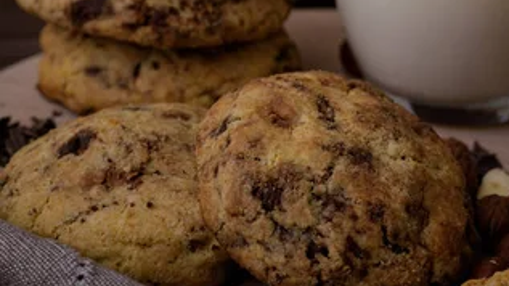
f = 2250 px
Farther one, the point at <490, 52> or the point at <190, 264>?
the point at <490, 52>
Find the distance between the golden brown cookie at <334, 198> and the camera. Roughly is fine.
22 inches
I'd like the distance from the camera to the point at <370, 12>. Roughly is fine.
27 inches
